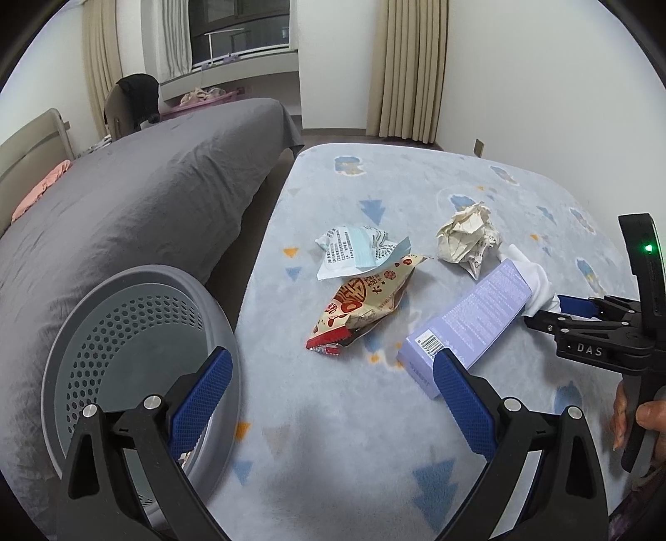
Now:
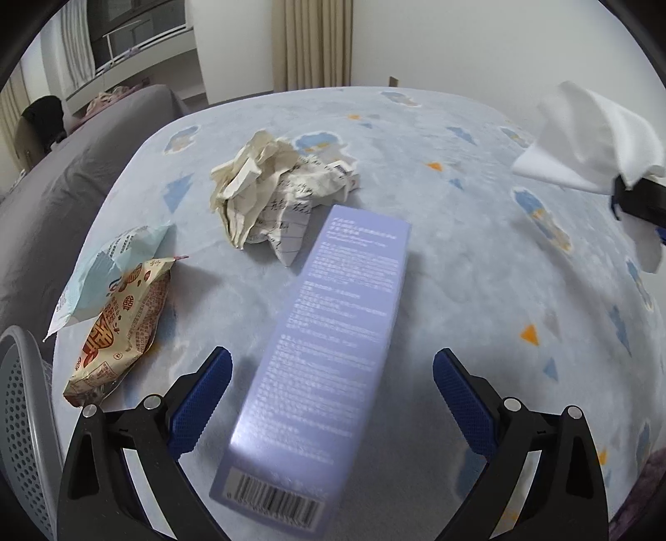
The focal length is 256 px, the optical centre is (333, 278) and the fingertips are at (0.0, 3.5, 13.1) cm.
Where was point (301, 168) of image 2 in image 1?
[487, 225]
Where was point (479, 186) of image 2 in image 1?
[558, 255]
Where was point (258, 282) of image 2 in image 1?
[458, 285]
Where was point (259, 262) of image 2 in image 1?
[455, 274]
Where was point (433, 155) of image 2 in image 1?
[533, 229]
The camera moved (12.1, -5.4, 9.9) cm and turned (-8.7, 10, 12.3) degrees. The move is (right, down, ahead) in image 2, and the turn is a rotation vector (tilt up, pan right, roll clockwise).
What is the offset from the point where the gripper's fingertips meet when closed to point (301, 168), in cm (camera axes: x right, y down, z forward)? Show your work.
Match in image 1: (487, 225)
Lens distortion: too large to triangulate
Estimated depth: about 14.1 cm
Right of the camera: about -1.9 cm
Down from the camera: about -6.5 cm
From the fingertips = (right, down, depth) - fingertips = (-1.9, -6.5, 14.1) - (0.0, 3.5, 13.1) = (-1.9, -10.0, 1.0) cm
Between the fingers? no
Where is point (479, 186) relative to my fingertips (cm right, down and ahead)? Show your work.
Match in image 1: (558, 255)
Lens distortion: too large to triangulate
Estimated depth: about 20.5 cm
Right of the camera: about 14.0 cm
Down from the camera: about -8.8 cm
From the fingertips = (right, down, depth) - fingertips = (14.0, -8.8, 20.5) - (0.0, 3.5, 13.1) = (14.0, -12.3, 7.4) cm
Between the fingers? no
